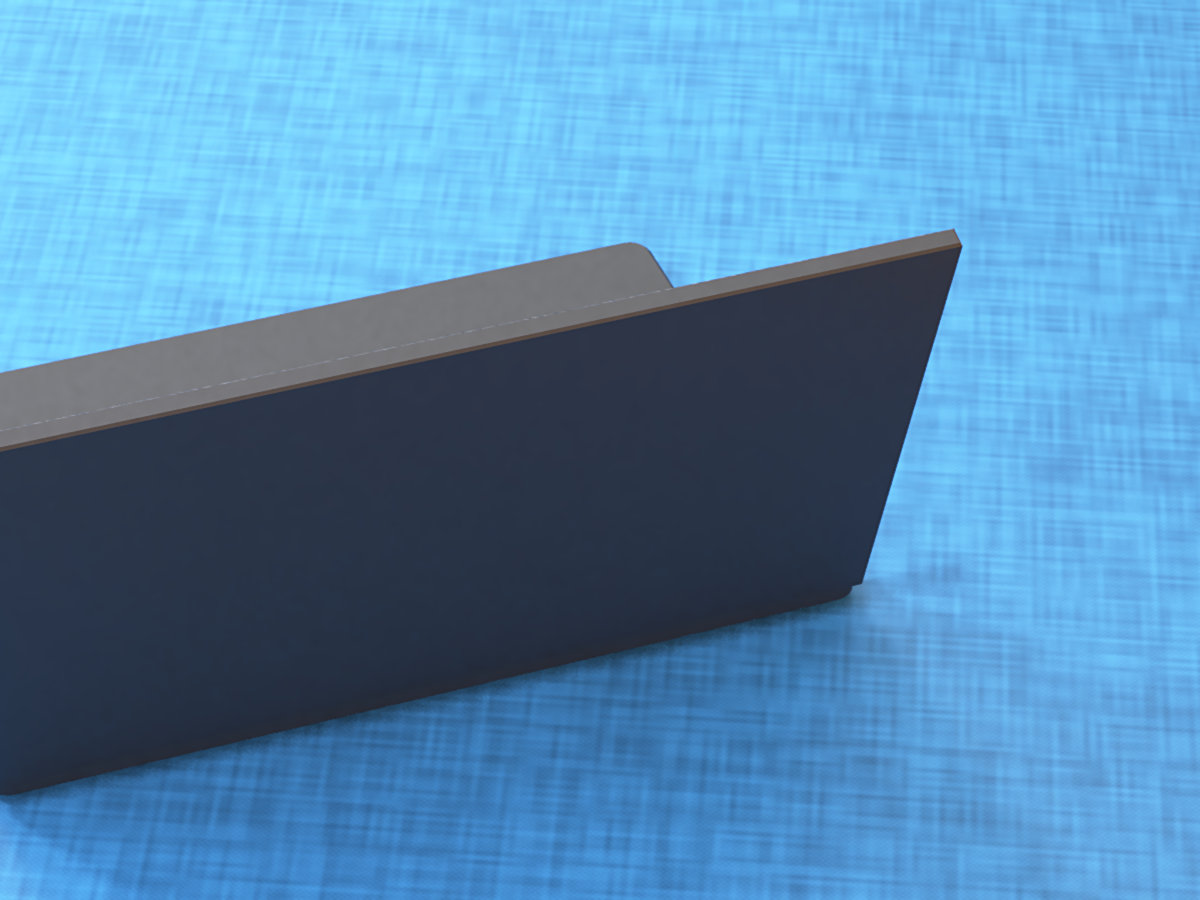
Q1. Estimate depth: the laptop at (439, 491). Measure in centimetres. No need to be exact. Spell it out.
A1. One hundred fifty-one centimetres

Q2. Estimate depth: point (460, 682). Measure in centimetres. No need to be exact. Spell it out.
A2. One hundred sixty-two centimetres

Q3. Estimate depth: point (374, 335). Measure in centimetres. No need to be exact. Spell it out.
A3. One hundred seventy-eight centimetres

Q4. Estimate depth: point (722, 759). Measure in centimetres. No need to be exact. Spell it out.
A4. One hundred sixty centimetres

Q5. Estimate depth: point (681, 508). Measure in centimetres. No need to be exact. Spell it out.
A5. One hundred fifty-eight centimetres

